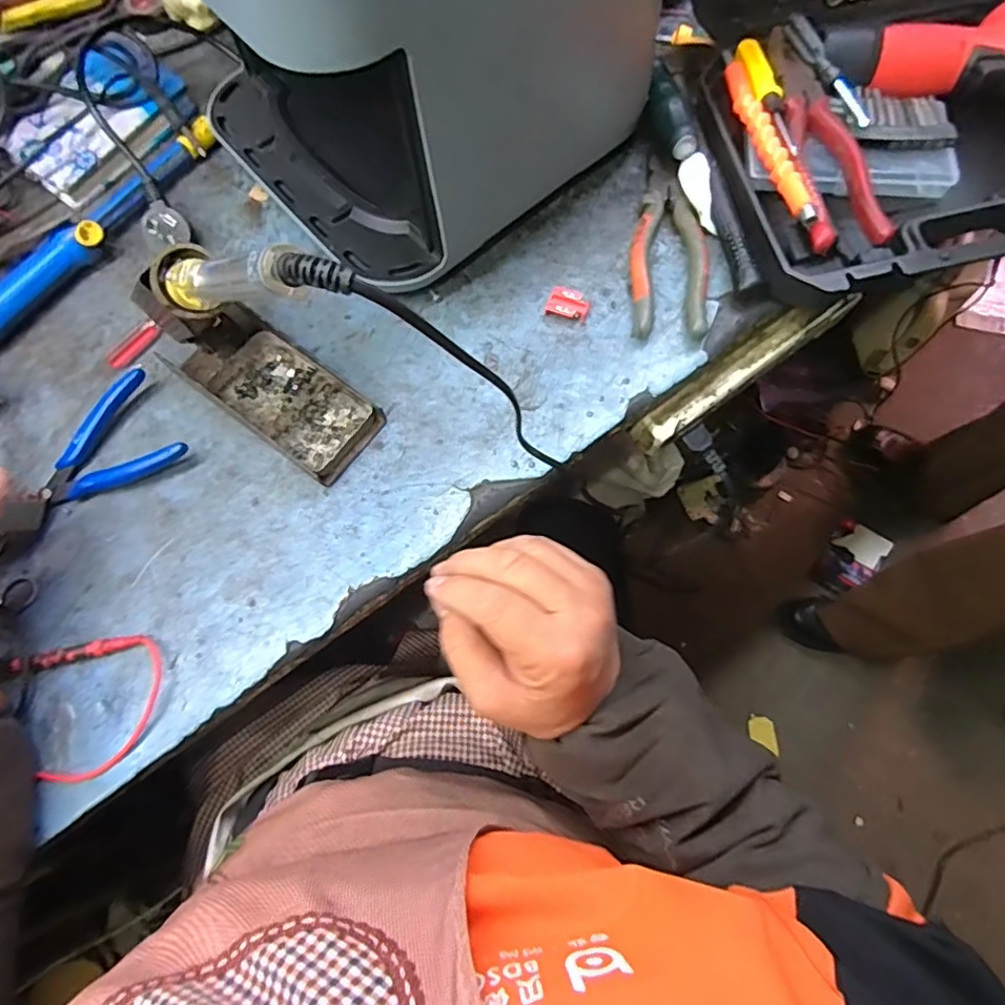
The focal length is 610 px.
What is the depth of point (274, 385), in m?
0.42
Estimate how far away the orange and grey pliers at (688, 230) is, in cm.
46.9
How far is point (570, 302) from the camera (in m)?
0.46
